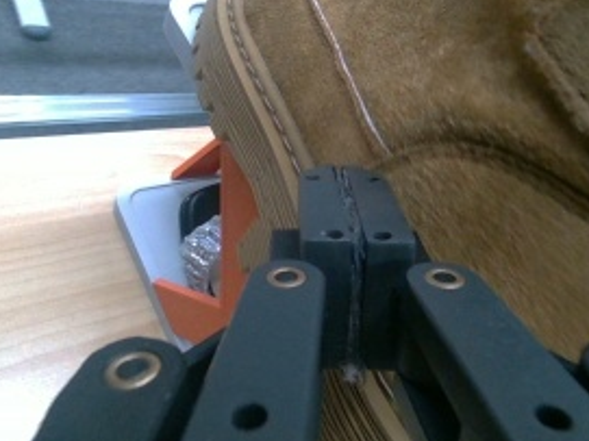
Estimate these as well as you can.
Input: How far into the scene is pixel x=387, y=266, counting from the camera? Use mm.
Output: about 85mm
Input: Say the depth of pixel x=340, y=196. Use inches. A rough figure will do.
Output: about 4in
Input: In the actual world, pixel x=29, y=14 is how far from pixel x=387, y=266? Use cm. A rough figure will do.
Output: about 146cm
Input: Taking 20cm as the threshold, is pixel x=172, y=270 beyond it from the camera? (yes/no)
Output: yes
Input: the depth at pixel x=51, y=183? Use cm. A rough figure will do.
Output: about 34cm
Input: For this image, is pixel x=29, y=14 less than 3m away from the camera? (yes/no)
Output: yes
